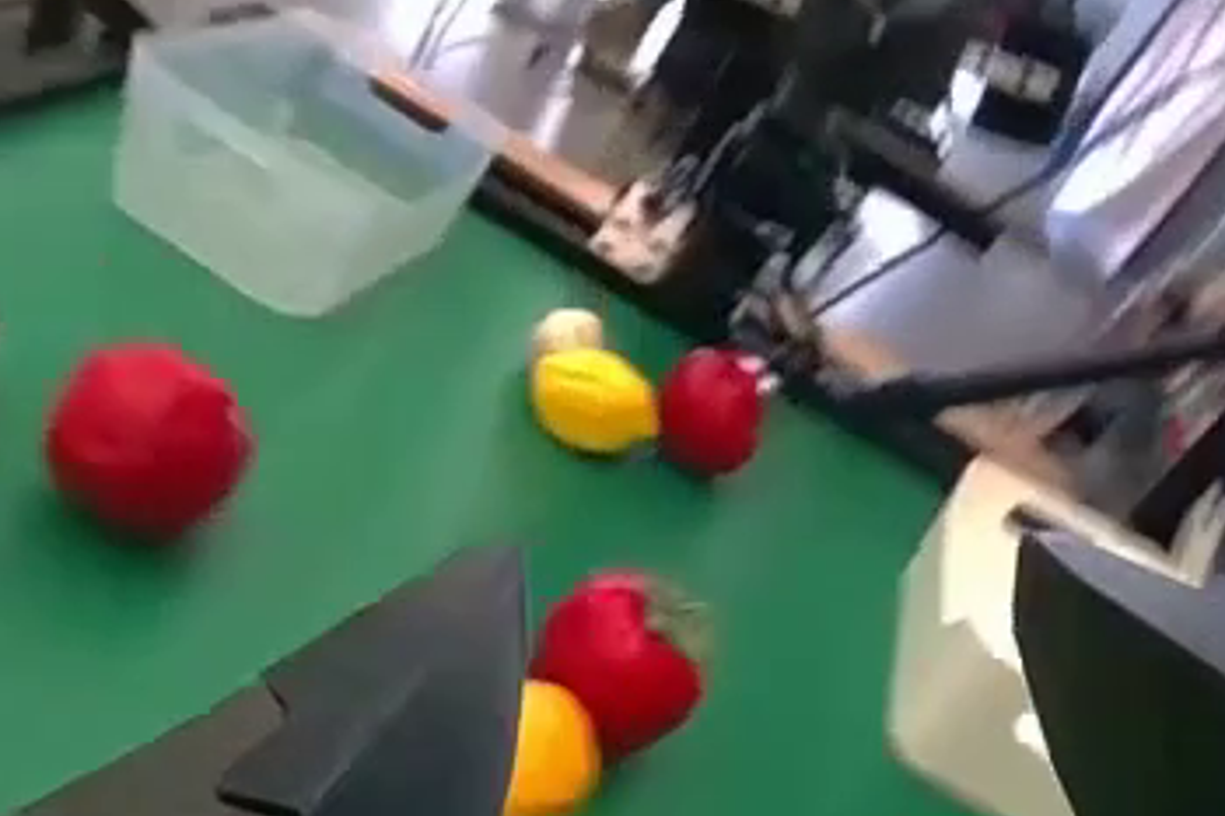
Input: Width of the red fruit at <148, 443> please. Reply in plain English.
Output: Around 2.5 in across.
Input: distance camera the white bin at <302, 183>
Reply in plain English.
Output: Roughly 20.6 in from the viewpoint.
